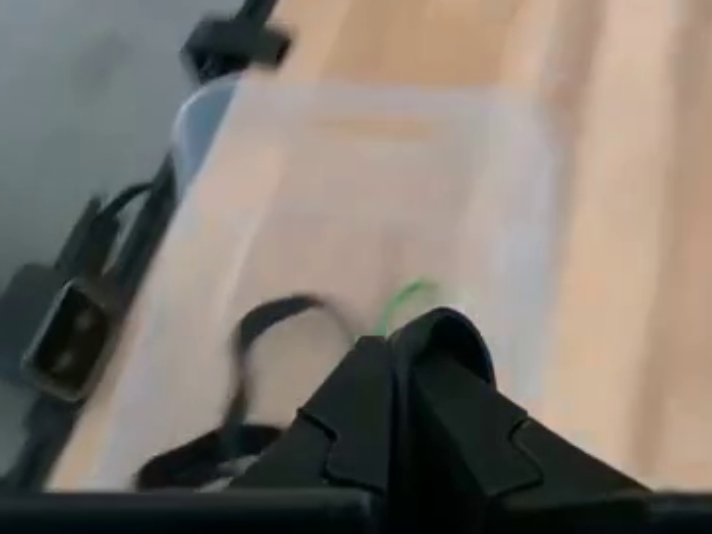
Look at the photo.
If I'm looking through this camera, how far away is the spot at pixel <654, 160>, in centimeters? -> 30.4
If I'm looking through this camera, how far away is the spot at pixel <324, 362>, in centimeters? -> 27.6
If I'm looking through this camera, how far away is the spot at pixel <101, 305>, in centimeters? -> 27.0
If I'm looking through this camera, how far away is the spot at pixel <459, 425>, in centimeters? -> 7.3
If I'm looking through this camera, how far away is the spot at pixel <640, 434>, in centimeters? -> 25.4
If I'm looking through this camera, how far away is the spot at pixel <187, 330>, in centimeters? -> 28.8
